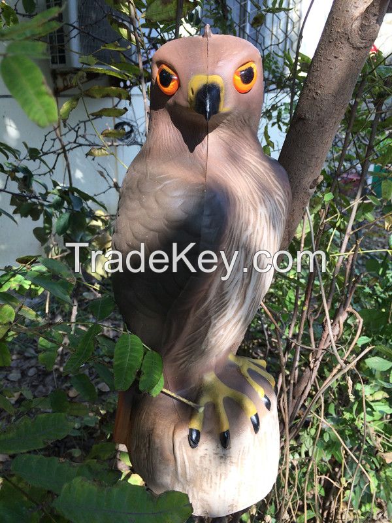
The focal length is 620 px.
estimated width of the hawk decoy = 13.4 cm.
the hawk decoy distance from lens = 51.2 cm.
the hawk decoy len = 41.8 cm.
